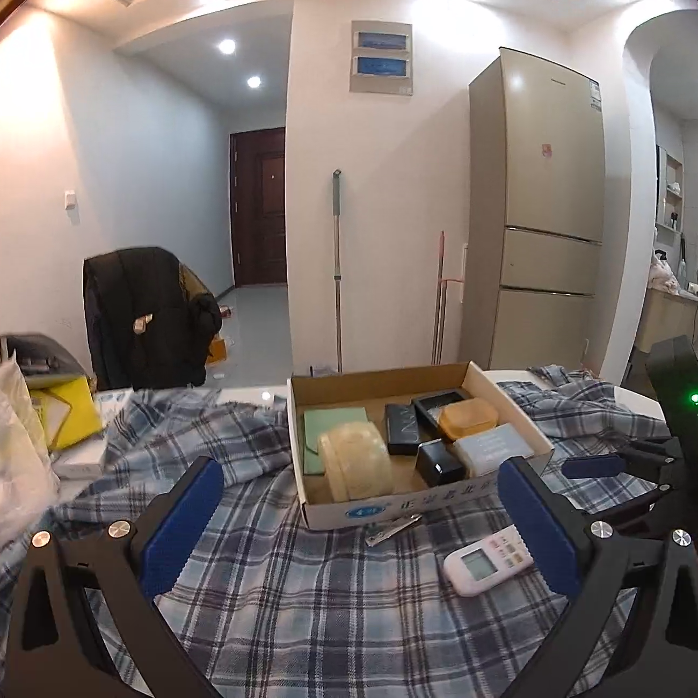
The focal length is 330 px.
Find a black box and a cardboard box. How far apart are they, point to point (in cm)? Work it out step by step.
Black box: at (437, 466), depth: about 27.4 cm
Cardboard box: at (372, 391), depth: about 40.7 cm
Gap across the image: about 7.7 cm
Depth gap = 40.7 - 27.4 = 13.3 cm
Straight-line distance = sqrt(gap across the image^2 + depth gap^2) = sqrt(7.7^2 + 13.3^2) = 15.4 cm
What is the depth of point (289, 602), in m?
0.180
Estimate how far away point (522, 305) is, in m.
1.254
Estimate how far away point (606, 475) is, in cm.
19.4
